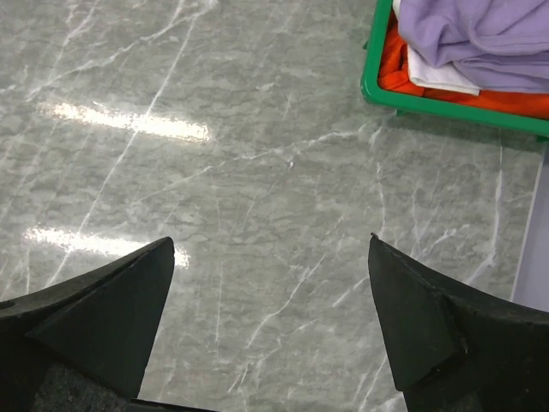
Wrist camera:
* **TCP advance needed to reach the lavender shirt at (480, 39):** 182 mm
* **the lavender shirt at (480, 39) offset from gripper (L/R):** right: 157 mm
